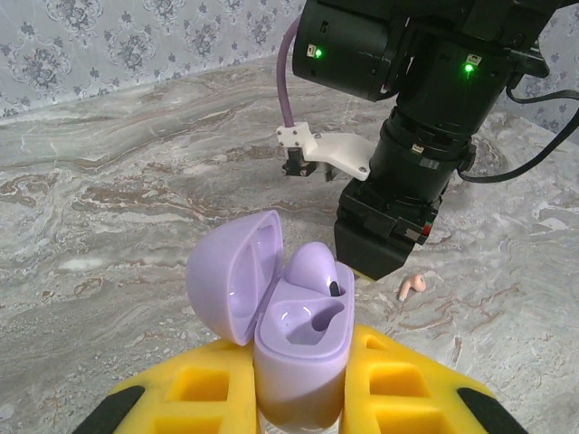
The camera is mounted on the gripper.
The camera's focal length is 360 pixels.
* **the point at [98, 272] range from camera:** 29.6 centimeters
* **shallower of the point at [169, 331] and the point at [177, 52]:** The point at [169, 331]
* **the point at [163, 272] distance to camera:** 30.5 centimeters
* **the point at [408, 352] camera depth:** 7.4 centimeters
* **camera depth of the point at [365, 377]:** 6.5 centimeters
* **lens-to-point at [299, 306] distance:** 8.2 centimeters
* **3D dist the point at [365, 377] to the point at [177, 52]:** 59.1 centimeters
